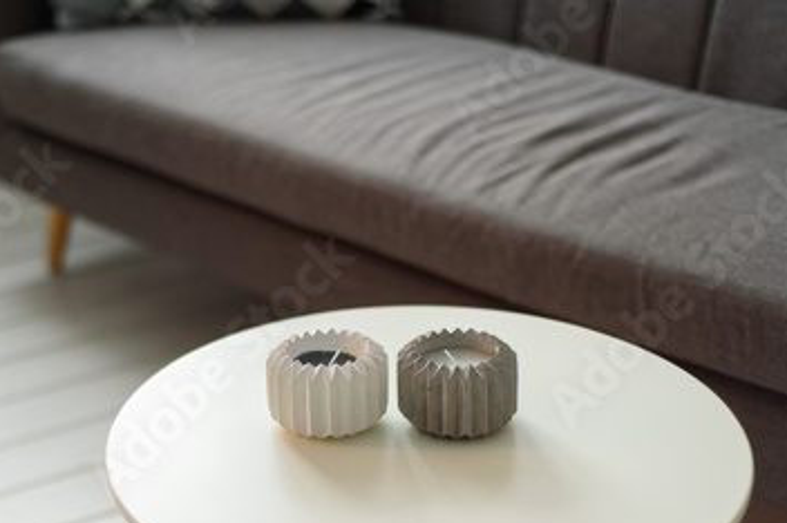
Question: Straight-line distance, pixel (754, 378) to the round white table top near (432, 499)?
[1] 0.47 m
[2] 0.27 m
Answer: 1

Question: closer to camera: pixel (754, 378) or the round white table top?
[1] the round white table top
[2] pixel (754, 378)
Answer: 1

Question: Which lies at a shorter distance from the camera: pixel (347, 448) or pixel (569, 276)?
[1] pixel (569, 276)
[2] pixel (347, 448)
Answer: 2

